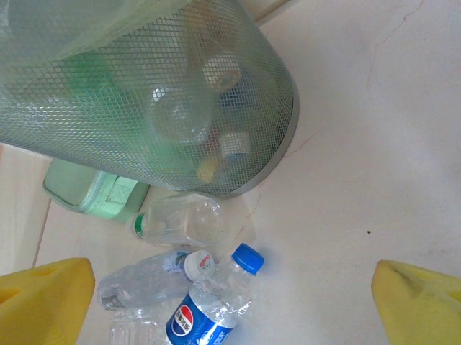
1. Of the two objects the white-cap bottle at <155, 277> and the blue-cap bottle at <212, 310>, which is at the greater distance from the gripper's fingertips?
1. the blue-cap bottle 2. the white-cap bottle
2
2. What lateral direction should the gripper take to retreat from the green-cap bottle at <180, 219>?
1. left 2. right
2
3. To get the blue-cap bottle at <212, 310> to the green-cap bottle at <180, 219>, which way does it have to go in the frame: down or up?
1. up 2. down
1
